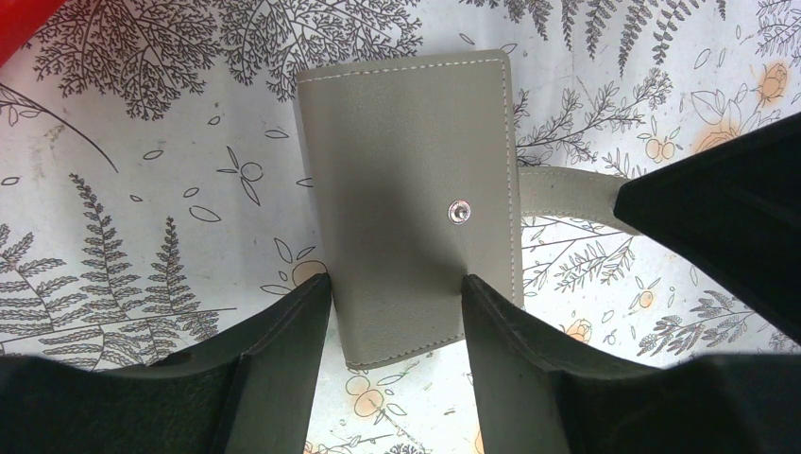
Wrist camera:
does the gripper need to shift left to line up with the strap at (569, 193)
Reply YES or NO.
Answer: NO
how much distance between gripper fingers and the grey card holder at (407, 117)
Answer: 5.8 cm
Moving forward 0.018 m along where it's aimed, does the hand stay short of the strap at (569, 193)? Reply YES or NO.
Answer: YES
